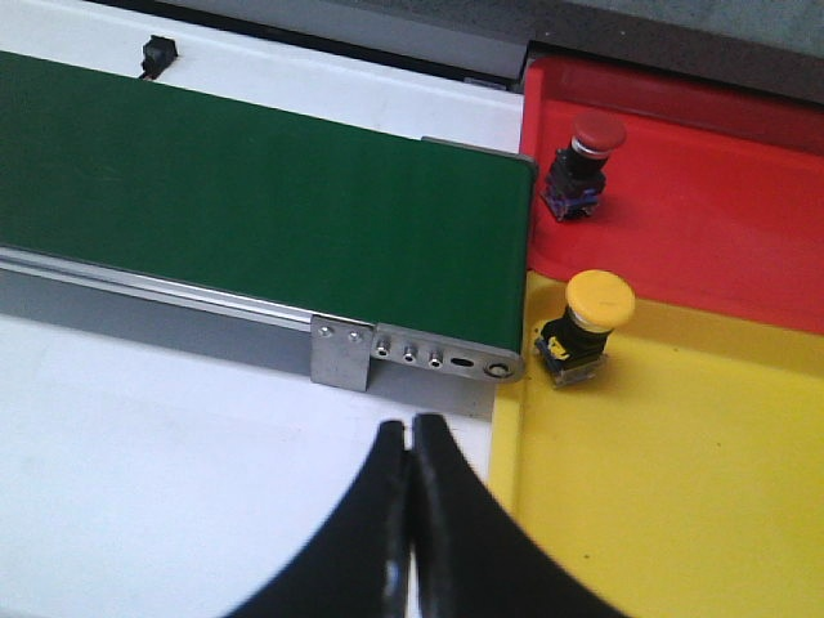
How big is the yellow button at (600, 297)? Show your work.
Real size ≈ 3.6 cm
Edges: (587, 270), (615, 327)
Apparent size = √((615 - 587)² + (327 - 270)²) = 64 px
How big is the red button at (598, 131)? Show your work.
Real size ≈ 3.4 cm
Edges: (574, 131), (625, 131)
Apparent size = 625 - 574 = 51 px
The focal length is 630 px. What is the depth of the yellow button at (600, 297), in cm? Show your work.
Distance = focal length · real size / apparent size = 630 · 3.6 / 64 = 35.4 cm
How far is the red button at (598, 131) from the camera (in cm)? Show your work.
Distance = focal length · real size / apparent size = 630 · 3.4 / 51 = 42.0 cm
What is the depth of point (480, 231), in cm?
37.5
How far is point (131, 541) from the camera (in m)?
0.316
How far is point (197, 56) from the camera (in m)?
0.552
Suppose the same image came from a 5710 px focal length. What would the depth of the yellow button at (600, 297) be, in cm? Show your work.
Distance = focal length · real size / apparent size = 5710 · 3.6 / 64 = 321.2 cm
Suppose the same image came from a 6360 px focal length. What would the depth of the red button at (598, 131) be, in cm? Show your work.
Distance = focal length · real size / apparent size = 6360 · 3.4 / 51 = 424.0 cm
